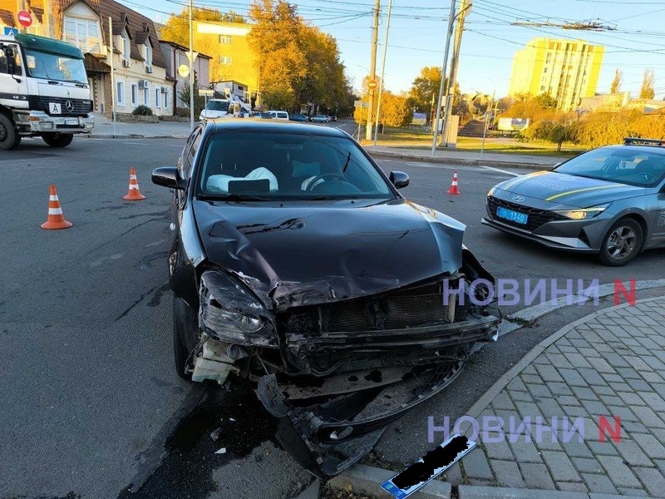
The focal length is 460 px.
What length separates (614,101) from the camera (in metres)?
47.5

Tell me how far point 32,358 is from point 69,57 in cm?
1505

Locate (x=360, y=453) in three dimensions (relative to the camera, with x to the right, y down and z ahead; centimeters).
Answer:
(14, 105, 238)

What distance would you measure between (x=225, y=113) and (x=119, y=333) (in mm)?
30785

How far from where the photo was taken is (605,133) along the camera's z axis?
1070 inches

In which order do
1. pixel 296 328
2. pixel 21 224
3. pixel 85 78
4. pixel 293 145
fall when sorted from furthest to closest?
pixel 85 78
pixel 21 224
pixel 293 145
pixel 296 328

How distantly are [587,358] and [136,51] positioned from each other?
44.8 m

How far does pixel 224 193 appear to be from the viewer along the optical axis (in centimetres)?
364

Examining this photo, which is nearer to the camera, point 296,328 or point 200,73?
point 296,328

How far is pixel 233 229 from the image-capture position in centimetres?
287

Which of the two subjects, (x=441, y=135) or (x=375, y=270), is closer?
(x=375, y=270)

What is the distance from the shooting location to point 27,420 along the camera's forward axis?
2.71 m

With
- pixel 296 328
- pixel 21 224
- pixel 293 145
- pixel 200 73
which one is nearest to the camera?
pixel 296 328

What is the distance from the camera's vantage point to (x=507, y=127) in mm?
71625

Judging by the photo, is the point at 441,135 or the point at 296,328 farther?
the point at 441,135

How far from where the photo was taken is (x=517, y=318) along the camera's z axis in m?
4.38

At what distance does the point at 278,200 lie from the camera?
364cm

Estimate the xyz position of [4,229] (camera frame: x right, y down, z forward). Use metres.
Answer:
(-4.58, -0.27, 6.47)

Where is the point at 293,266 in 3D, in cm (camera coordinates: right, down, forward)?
(-21, 9, 250)

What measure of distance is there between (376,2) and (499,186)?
1179 inches

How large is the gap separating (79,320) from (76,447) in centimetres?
169

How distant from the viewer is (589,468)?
2502 mm

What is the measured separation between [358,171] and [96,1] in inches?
1634
